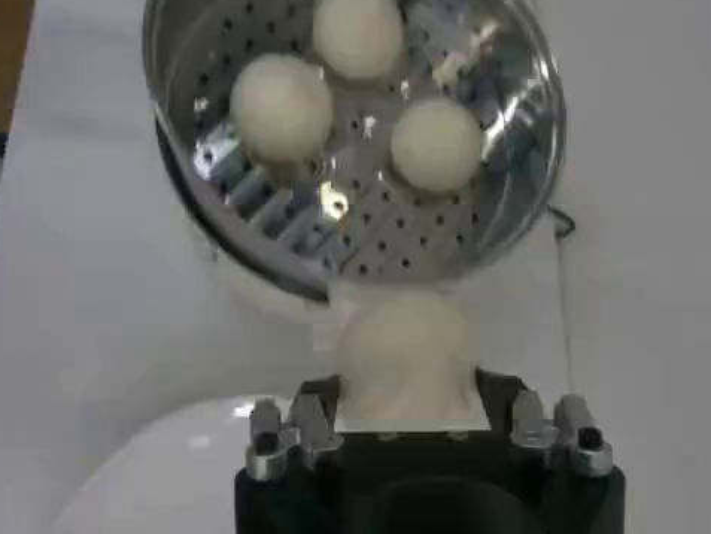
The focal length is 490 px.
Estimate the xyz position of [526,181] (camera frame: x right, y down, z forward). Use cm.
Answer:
(12.9, -6.4, 35.8)

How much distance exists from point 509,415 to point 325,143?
27.4 cm

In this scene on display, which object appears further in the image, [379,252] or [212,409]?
[212,409]

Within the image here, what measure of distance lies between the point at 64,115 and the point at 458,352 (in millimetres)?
468

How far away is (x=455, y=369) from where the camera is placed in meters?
0.19

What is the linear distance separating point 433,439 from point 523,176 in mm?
279

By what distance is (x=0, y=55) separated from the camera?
1164mm

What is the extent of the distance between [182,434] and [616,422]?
0.45 meters

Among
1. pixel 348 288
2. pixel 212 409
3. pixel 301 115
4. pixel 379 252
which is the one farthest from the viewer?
pixel 212 409

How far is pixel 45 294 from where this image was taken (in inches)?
17.41

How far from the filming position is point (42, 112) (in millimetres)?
482

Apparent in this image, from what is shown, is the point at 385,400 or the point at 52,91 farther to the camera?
the point at 52,91

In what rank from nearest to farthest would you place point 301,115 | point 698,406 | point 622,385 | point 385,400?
point 385,400 < point 301,115 < point 698,406 < point 622,385

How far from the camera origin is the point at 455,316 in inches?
8.25

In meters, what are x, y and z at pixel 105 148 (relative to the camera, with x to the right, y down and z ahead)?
(-0.242, -0.115, 0.486)

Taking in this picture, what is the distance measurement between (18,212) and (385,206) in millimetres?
333

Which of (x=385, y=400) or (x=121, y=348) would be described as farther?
(x=121, y=348)

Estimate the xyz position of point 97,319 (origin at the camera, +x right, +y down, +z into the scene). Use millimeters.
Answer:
(-229, 47, 446)

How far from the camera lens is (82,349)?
17.23 inches

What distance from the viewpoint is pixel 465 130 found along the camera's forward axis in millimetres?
362

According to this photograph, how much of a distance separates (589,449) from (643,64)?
0.61m

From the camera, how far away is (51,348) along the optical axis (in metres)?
0.43

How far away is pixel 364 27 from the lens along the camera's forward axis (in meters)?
0.36
